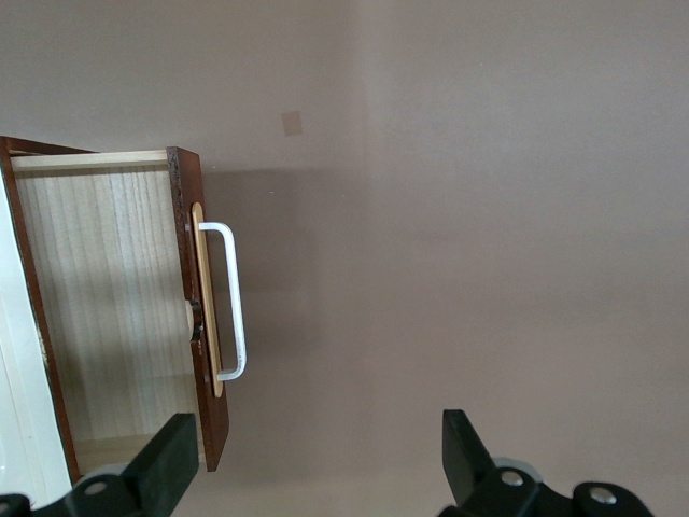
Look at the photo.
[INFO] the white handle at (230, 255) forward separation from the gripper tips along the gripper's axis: 266 mm
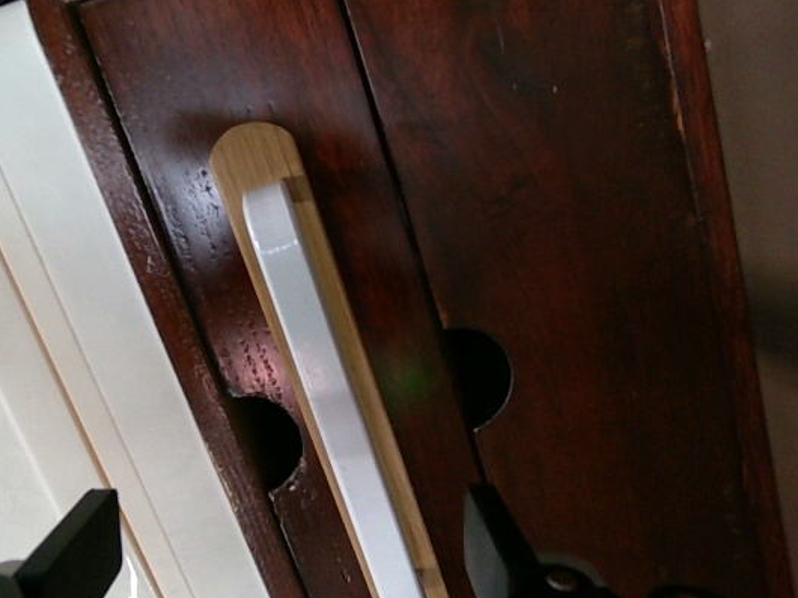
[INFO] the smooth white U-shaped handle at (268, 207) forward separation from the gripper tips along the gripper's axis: 18 mm
